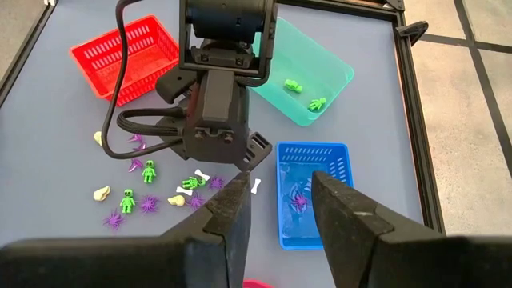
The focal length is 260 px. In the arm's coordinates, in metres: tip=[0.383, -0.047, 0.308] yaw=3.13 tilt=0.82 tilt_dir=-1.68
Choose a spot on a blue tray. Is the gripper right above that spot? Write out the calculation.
Blue tray: at (305, 157)
Spot straight below the gripper: (240, 247)
Error right in the image ≈ 0.101 m
Error up in the image ≈ 0.137 m
Image right, in the arm's axes = (cos(yaw), sin(yaw)) = (cos(3.13), sin(3.13)) = (-1.000, 0.012)
Image up, in the arm's axes = (-sin(yaw), cos(yaw)) = (-0.012, -1.000)
Move = error right × image right + error up × image up = 0.101 × (-1.000, 0.012) + 0.137 × (-0.012, -1.000) = (-0.103, -0.136) m
New position = tip + move = (0.383, -0.047) + (-0.103, -0.136) = (0.280, -0.183) m
Distance to move = √((-0.103)² + (-0.136)²) = 0.171 m
Lined up (within 0.02 m)? 0.171 ≥ 0.02, so no
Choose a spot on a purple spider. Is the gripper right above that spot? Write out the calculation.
Purple spider: at (113, 221)
Spot straight below the gripper: (240, 247)
Error right in the image ≈ -0.186 m
Error up in the image ≈ 0.032 m
Image right, in the arm's axes = (cos(yaw), sin(yaw)) = (cos(3.13), sin(3.13)) = (-1.000, 0.012)
Image up, in the arm's axes = (-sin(yaw), cos(yaw)) = (-0.012, -1.000)
Move = error right × image right + error up × image up = -0.186 × (-1.000, 0.012) + 0.032 × (-0.012, -1.000) = (0.186, -0.034) m
New position = tip + move = (0.383, -0.047) + (0.186, -0.034) = (0.569, -0.081) m
Distance to move = √(0.186² + (-0.034)²) = 0.189 m
Lined up (within 0.02 m)? 0.189 ≥ 0.02, so no
